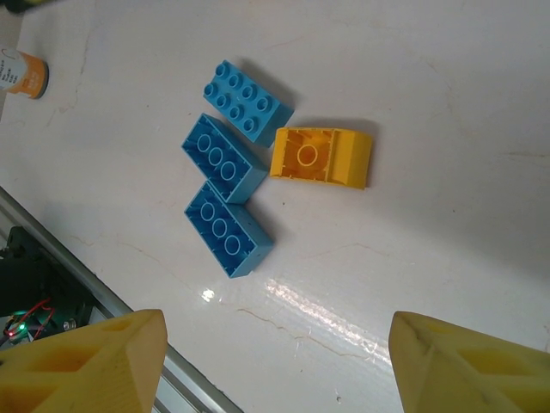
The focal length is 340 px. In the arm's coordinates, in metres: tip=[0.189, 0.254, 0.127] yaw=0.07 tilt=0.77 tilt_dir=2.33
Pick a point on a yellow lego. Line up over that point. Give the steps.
Yellow lego: pixel (308, 154)
Where the gripper would land: (383, 283)
Gap right in the image ≈ -0.038 m
Gap up in the image ≈ 0.075 m
Image right, in the arm's axes = (cos(yaw), sin(yaw)) = (cos(0.07), sin(0.07)) = (0.998, 0.070)
Image up, in the arm's axes = (-sin(yaw), cos(yaw)) = (-0.070, 0.998)
Move = gap right * image right + gap up * image up = -0.038 * (0.998, 0.070) + 0.075 * (-0.070, 0.998) = (-0.043, 0.072) m
Target = tip + move = (0.189, 0.254) + (-0.043, 0.072) = (0.146, 0.326) m
Distance to move = sqrt((-0.043)^2 + 0.072^2) = 0.084 m
Lined up before the move (within 0.02 m)? 0.084 >= 0.02, so no
